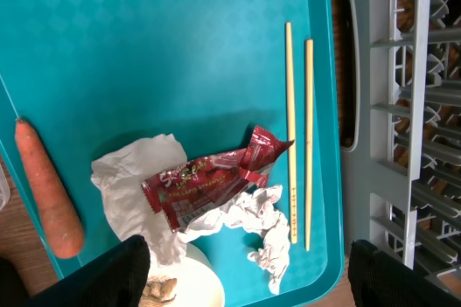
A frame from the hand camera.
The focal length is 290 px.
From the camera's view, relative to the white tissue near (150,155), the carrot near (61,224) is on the left.
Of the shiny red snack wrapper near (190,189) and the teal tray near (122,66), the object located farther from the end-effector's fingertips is the teal tray.
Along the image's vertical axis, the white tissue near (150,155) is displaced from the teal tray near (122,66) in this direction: down.
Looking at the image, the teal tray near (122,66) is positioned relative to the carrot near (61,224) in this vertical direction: up.
